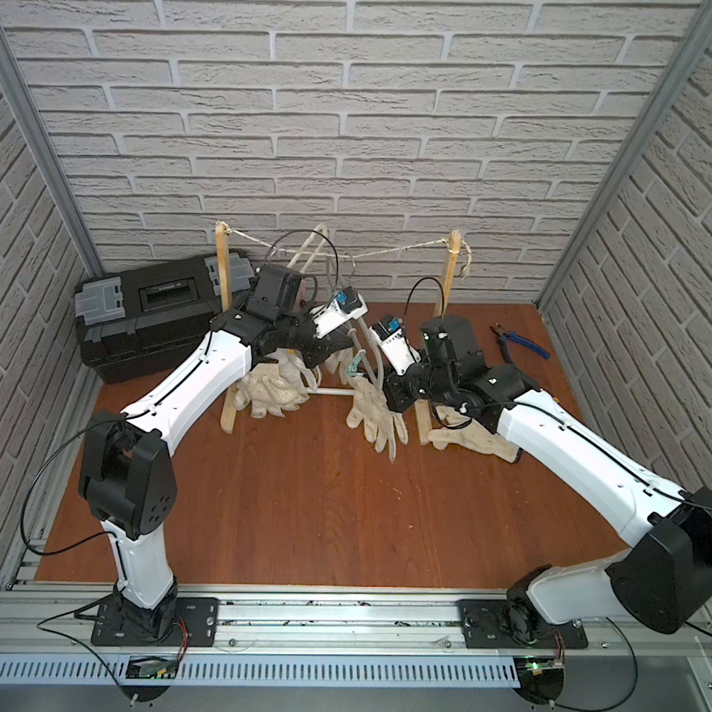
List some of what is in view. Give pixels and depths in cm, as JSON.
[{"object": "black plastic toolbox", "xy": [141, 326], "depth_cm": 95.0}, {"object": "aluminium rail base", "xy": [351, 654], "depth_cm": 72.7}, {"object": "blue handled pliers", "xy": [503, 336], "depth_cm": 114.0}]
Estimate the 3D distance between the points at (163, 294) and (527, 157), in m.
0.833
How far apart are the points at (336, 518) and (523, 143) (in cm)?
84.3
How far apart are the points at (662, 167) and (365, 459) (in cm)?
80.3
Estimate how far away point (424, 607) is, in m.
0.785
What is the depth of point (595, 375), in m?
1.051
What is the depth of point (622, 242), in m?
0.967
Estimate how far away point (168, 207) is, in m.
1.059
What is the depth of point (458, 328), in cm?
60.3
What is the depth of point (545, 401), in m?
0.541
